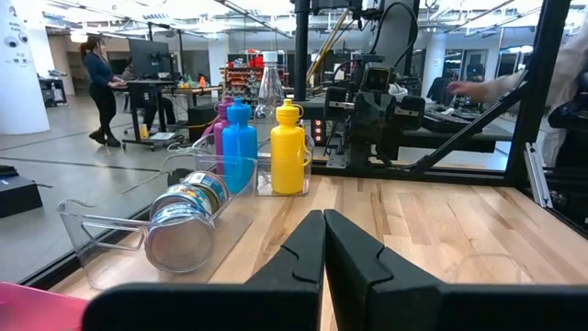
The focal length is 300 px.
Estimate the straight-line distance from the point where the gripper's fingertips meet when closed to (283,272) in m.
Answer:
0.049

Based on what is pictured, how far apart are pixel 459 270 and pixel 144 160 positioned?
13.534 ft

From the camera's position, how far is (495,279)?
0.375 metres

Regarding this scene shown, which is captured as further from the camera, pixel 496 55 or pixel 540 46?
pixel 496 55

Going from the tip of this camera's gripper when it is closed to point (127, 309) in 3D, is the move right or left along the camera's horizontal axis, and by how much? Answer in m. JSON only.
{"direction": "left", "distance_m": 0.030}

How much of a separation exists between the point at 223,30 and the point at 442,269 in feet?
17.691

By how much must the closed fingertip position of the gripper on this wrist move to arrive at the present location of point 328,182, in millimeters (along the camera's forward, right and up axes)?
(608, 67, -15)

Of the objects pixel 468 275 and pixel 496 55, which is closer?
pixel 468 275

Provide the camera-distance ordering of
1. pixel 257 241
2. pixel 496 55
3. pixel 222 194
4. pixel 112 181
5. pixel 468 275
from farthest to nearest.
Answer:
pixel 496 55 > pixel 112 181 > pixel 222 194 > pixel 257 241 > pixel 468 275

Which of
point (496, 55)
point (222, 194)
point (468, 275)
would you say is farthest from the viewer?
point (496, 55)

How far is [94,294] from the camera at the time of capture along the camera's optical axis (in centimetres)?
34.9

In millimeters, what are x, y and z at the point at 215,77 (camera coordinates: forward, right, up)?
(5150, -1406, 1568)

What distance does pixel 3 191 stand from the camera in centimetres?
234.2

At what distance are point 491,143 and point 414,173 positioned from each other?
410mm

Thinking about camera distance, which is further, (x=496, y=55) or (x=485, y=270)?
(x=496, y=55)

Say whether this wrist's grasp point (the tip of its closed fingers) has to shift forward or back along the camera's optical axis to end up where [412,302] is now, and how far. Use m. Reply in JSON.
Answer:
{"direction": "back", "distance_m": 0.066}

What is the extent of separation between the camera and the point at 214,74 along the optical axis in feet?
16.872

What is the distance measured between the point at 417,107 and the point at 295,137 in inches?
9.49

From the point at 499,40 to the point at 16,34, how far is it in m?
7.144

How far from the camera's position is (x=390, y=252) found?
73mm

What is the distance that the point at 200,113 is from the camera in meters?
4.771

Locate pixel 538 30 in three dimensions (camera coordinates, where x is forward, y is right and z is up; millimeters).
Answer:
(595, 490, 278)

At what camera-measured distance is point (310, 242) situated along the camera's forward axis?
0.255ft

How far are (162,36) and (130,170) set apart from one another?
2848 mm

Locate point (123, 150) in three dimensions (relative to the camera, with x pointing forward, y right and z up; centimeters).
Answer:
(431.4, -252.3, 26.1)

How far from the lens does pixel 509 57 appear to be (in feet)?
14.674

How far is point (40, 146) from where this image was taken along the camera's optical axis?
4.445m
